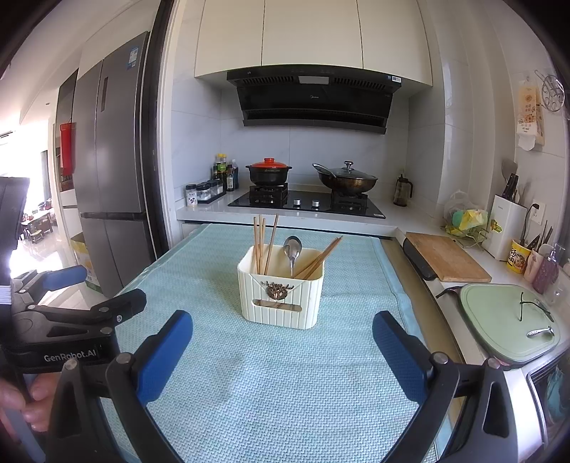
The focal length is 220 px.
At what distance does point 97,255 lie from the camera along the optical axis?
1.20 meters

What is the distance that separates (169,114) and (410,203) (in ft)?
4.52

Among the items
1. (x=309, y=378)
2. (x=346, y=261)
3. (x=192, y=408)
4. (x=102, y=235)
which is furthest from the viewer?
(x=102, y=235)

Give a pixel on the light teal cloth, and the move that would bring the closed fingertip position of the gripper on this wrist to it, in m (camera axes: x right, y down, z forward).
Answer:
(270,385), offset (-0.019, 0.190, 0.177)

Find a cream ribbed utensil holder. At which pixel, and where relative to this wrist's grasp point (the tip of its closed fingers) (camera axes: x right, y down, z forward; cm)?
[281,295], offset (-0.1, 5.2, 26.1)

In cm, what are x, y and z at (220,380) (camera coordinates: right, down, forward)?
(-10.2, 22.2, 30.4)

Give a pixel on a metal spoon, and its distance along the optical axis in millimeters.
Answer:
(293,251), 479 millimeters

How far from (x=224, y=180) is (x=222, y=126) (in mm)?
399

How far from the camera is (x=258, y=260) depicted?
1.556 ft

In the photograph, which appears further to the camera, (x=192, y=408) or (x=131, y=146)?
(x=131, y=146)

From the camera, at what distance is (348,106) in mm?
1005

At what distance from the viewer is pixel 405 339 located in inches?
3.33

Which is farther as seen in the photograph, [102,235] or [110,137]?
[102,235]

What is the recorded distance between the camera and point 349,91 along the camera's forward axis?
3.035 feet

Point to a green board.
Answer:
(507, 320)

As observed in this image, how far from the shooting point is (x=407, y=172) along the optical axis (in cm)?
117.1

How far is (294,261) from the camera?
0.47 meters

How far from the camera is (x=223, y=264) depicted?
2.147ft

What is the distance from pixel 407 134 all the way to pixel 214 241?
52.02 inches

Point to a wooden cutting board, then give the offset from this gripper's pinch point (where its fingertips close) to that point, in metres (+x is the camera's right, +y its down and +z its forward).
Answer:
(447, 261), offset (0.492, 0.009, 0.384)

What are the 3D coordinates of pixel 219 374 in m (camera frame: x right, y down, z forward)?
(-0.105, 0.217, 0.315)

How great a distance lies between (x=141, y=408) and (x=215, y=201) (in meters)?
1.15
